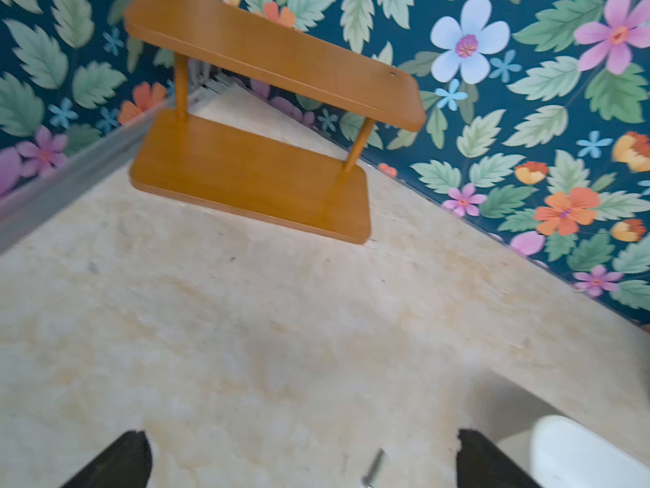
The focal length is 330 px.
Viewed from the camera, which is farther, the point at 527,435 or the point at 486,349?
the point at 486,349

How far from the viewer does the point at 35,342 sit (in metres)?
0.244

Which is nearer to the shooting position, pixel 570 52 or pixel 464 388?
pixel 464 388

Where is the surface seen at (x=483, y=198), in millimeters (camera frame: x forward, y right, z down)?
(538, 252, -66)

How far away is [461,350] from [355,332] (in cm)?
13.5

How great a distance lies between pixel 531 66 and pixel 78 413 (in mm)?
572

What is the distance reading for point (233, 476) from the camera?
9.38 inches

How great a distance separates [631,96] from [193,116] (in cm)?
53.9

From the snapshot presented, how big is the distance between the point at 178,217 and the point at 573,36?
48.3cm

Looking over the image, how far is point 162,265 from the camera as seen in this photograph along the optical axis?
317 millimetres

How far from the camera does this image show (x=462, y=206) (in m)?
0.556

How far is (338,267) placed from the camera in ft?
1.284

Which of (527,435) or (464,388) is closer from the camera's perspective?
(527,435)

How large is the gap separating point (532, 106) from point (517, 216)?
160 mm

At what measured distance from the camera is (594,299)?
57.7cm

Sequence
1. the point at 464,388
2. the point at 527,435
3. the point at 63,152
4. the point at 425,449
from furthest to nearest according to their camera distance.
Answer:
the point at 63,152, the point at 464,388, the point at 425,449, the point at 527,435

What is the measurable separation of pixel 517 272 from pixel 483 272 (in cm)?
6.9

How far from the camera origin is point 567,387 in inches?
16.01

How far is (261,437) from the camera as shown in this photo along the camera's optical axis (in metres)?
0.260

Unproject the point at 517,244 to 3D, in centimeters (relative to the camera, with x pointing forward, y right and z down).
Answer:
(56.2, 32.3, 0.2)

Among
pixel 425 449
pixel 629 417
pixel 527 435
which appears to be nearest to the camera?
pixel 527 435

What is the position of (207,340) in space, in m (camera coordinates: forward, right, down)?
(0.289, -0.108, 0.083)

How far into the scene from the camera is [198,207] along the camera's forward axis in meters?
0.372
